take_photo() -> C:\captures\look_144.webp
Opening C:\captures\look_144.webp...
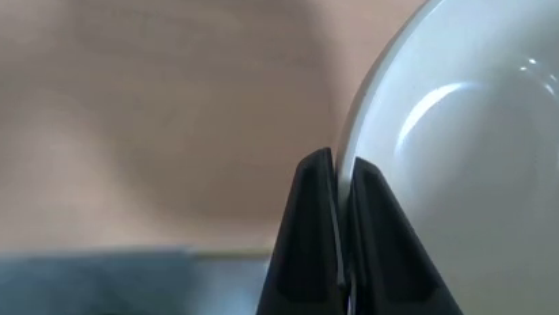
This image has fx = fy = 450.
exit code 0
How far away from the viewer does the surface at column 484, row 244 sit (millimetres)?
162mm.
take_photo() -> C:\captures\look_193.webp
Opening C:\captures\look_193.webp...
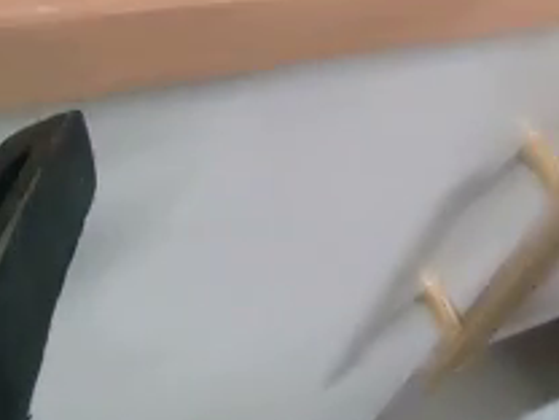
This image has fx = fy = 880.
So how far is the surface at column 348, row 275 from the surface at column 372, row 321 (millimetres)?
60mm.
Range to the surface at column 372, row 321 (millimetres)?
362mm.
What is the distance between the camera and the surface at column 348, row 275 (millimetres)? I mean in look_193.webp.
308mm.
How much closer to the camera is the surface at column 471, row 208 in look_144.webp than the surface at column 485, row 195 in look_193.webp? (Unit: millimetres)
139mm.
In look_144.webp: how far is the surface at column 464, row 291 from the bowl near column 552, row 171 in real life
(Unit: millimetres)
58mm.
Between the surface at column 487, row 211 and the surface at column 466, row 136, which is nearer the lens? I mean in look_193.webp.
The surface at column 466, row 136.
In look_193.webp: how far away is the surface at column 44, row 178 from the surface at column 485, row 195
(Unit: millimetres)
212mm.
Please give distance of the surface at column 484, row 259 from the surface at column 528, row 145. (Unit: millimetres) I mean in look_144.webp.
46mm.
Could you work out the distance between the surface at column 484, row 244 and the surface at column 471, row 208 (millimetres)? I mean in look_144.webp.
15mm.
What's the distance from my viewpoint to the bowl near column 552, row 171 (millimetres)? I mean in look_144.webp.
163mm.
